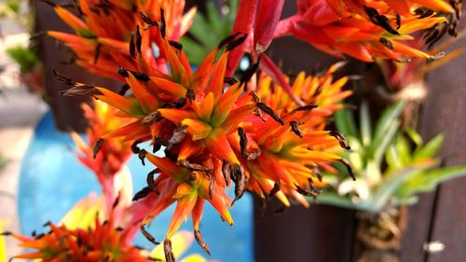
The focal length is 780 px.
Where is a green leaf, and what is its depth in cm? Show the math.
Pixel: (391, 186)
Edges: (365, 208), (431, 162)
Span in the image = √((431 - 365)² + (208 - 162)²) = 80 px
Physical span ≈ 8.3 cm
Distance = focal length · physical span / span in the image = 780 · 8.3 / 80 = 80.9 cm
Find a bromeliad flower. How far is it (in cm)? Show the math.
Pixel: (291, 137)
Edges: (265, 197), (335, 64)
Span in the image = √((335 - 265)² + (197 - 64)²) = 150 px
Physical span ≈ 8.4 cm
Distance = focal length · physical span / span in the image = 780 · 8.4 / 150 = 43.7 cm
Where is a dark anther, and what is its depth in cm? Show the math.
Pixel: (80, 90)
Edges: (60, 91), (98, 90)
Span in the image = √((98 - 60)² + (91 - 90)²) = 38 px
Physical span ≈ 2.1 cm
Distance = focal length · physical span / span in the image = 780 · 2.1 / 38 = 43.1 cm
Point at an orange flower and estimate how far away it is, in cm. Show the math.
Pixel: (82, 243)
Edges: (20, 245), (149, 258)
Span in the image = √((149 - 20)² + (258 - 245)²) = 130 px
Physical span ≈ 8.2 cm
Distance = focal length · physical span / span in the image = 780 · 8.2 / 130 = 49.2 cm
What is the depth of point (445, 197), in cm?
79.8
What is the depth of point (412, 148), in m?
0.838
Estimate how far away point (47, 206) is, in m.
0.744
